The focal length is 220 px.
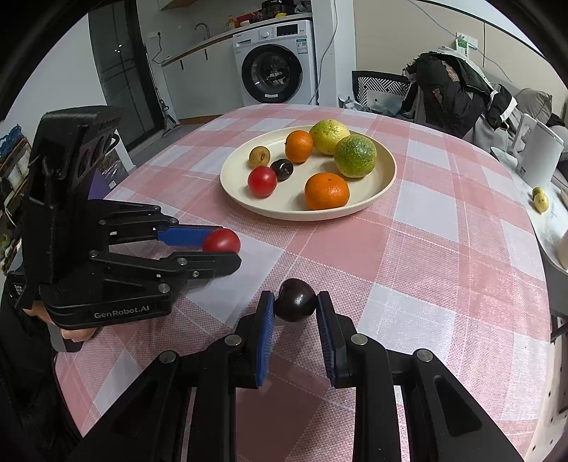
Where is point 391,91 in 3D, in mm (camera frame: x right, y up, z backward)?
(777, 1233, -1289)

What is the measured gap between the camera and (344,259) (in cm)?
17.0

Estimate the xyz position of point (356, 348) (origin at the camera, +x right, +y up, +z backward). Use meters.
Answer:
(0.023, -0.038, -0.072)

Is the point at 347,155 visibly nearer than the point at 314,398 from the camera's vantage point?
No

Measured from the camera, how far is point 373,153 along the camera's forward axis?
203 millimetres

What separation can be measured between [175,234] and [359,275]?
0.489 ft

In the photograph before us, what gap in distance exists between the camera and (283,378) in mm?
117

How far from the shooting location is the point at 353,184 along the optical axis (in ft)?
0.737

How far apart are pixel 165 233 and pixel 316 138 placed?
0.662 feet

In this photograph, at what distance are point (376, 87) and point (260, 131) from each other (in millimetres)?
1602

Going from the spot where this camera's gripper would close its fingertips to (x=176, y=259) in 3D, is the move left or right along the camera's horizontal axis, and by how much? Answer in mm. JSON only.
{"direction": "left", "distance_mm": 78}

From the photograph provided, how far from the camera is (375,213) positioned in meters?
0.199

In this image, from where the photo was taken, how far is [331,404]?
104 mm

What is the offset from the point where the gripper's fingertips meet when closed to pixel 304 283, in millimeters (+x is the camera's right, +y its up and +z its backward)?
(5, 15, 6)

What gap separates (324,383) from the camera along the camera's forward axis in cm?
11.3

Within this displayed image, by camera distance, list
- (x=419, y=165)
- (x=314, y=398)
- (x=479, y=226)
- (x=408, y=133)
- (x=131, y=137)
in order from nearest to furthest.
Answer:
1. (x=314, y=398)
2. (x=479, y=226)
3. (x=419, y=165)
4. (x=408, y=133)
5. (x=131, y=137)

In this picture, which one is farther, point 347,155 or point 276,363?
point 347,155

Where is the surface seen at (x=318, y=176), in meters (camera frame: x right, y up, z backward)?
(0.021, 0.061, -0.186)

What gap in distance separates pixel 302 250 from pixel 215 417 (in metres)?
0.146

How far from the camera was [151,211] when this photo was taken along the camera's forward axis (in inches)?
6.33

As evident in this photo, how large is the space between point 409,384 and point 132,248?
27.7cm

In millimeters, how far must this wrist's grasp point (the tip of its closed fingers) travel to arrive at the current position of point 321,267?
47

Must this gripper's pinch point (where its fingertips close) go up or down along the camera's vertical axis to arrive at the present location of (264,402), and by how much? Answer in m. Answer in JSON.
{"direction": "down", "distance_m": 0.060}

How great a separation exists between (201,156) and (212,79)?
1.811 metres

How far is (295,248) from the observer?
0.595 feet

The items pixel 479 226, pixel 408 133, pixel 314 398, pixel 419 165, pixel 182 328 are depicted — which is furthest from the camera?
pixel 408 133

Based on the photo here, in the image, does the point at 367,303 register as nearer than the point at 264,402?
No
